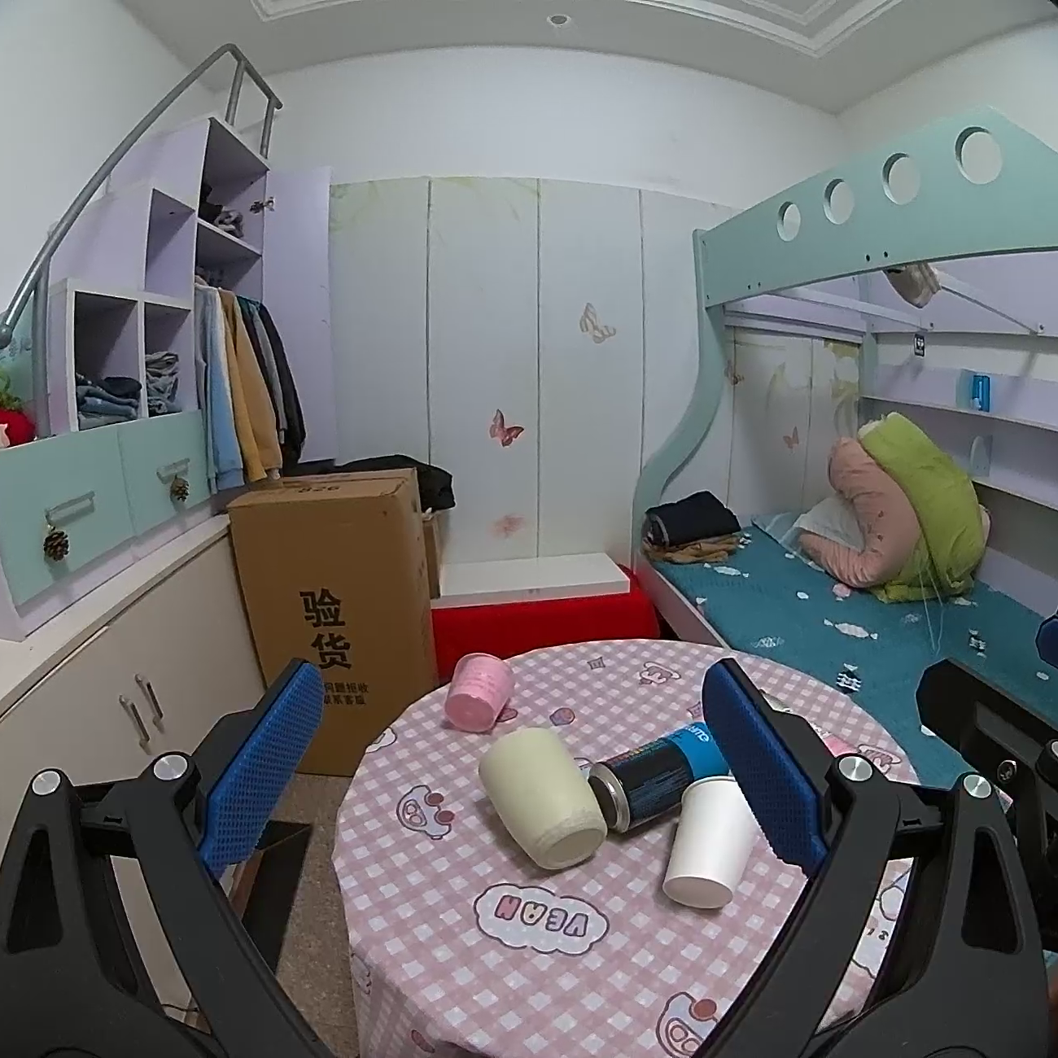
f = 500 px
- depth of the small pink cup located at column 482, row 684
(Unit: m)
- approx. 0.485 m
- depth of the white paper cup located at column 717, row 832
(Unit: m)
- approx. 0.272 m
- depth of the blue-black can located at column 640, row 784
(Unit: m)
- approx. 0.331 m
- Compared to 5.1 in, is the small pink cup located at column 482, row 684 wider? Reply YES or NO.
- NO
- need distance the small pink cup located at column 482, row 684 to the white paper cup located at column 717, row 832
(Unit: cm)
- approx. 27.7 cm
